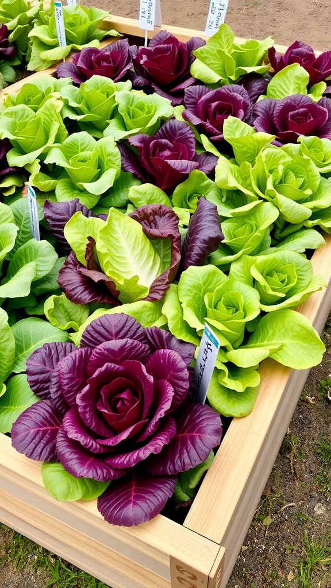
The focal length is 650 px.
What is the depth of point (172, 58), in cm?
161.5
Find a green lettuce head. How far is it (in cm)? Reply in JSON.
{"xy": [211, 306], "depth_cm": 108.1}
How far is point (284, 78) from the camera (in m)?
1.544
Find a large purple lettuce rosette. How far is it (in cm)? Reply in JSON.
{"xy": [119, 414], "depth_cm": 92.5}
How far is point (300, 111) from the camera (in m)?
1.431
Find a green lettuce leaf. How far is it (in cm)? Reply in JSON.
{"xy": [281, 341], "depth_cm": 107.2}
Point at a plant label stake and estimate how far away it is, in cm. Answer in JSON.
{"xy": [206, 363], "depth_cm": 97.5}
